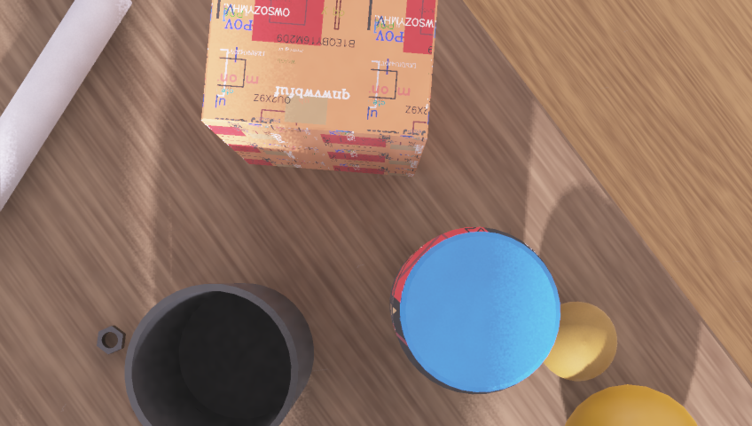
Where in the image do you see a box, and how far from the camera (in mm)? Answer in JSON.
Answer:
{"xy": [322, 82], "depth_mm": 417}

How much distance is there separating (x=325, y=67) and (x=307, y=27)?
0.017 metres

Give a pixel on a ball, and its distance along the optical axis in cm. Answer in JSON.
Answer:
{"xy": [582, 343], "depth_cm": 52.6}

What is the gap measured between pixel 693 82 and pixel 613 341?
0.760 meters

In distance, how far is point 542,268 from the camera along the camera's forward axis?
1.384 feet

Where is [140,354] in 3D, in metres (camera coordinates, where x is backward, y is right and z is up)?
(-0.468, -0.102, -0.061)

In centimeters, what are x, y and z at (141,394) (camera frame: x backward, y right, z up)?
(-46.4, -10.0, -7.8)

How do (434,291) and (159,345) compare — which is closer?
(434,291)

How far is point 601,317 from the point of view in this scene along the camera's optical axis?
534mm

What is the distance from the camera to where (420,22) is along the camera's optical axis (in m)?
0.418

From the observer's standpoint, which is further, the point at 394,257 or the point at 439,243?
the point at 394,257

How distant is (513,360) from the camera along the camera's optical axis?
42.0 centimetres

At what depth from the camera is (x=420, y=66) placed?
417 millimetres

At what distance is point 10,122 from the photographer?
1.796 ft

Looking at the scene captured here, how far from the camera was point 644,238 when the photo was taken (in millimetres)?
1212

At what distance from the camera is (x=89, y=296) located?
56.7 cm

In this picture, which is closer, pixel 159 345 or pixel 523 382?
pixel 159 345

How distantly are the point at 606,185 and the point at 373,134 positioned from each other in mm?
840

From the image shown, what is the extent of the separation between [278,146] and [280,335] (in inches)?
4.79
